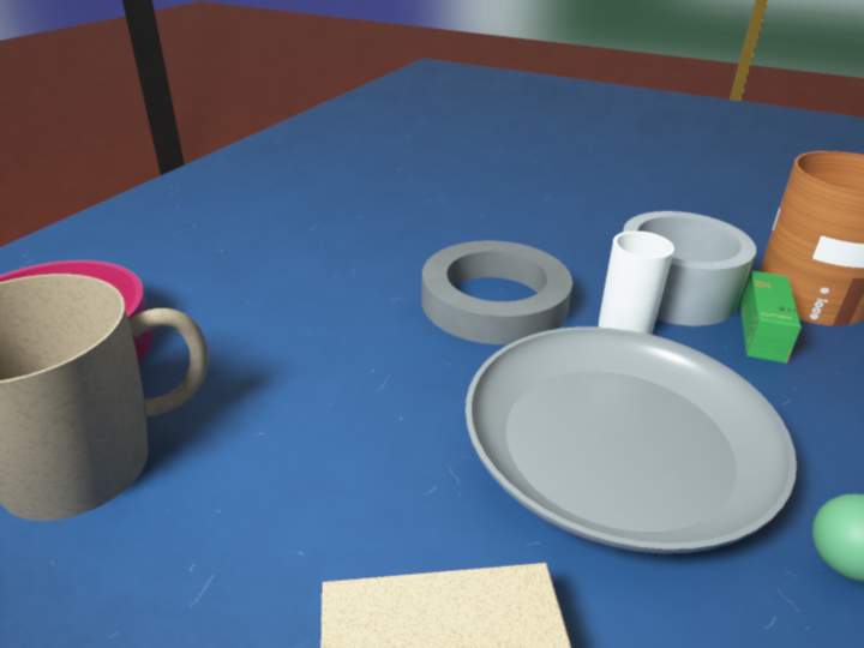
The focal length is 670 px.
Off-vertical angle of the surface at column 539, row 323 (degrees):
0
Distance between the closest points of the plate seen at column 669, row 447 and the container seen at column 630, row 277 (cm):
2
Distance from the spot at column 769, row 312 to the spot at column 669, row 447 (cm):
14
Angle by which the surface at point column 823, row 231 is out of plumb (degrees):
0
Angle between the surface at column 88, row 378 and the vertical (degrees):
1
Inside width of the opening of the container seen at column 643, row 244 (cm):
4
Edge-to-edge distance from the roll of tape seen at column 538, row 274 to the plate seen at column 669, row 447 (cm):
2
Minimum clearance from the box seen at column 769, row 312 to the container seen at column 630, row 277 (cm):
6
